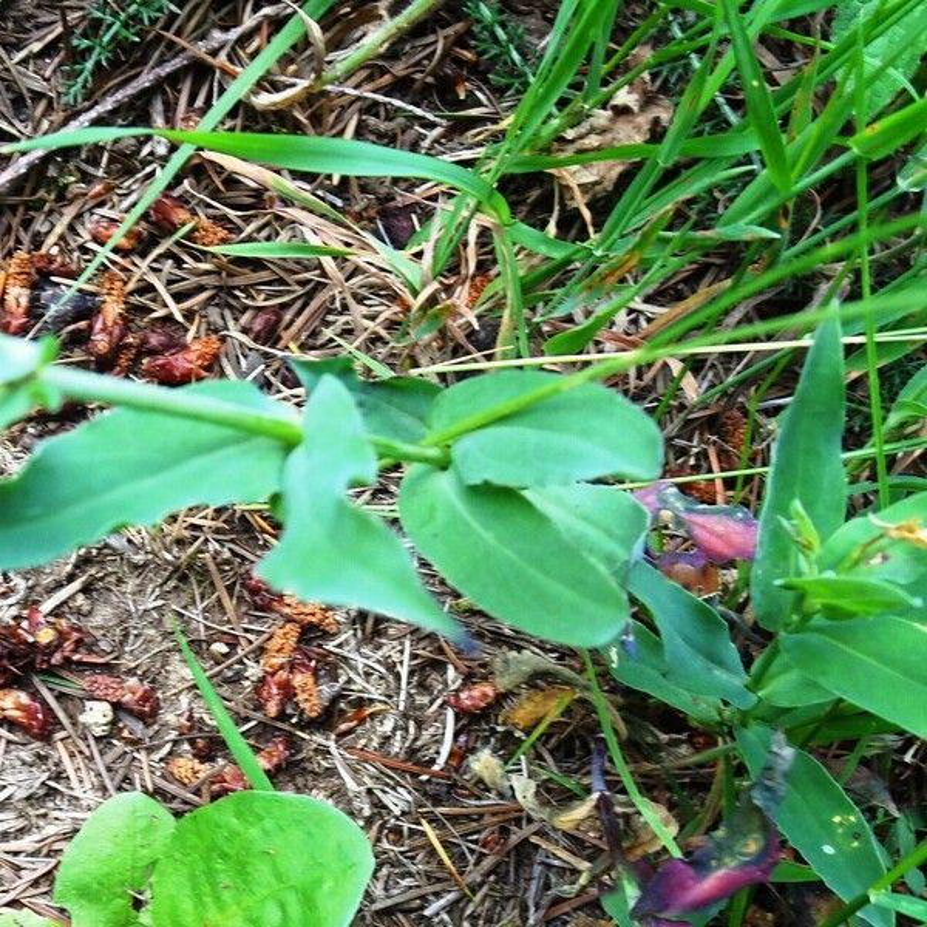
Estimate the camera's range to the green stem located at column 212, row 413.

approximately 8 inches

Determine whether the dead dry leaf located at column 536, row 706 is located at a distance greater than 5 inches from the camera.

yes

What is the depth value of the orange-brown dried fragment located at column 108, row 319?

approximately 12 inches

Tell me the distance between the camera and point column 731, row 376.

approximately 12 inches

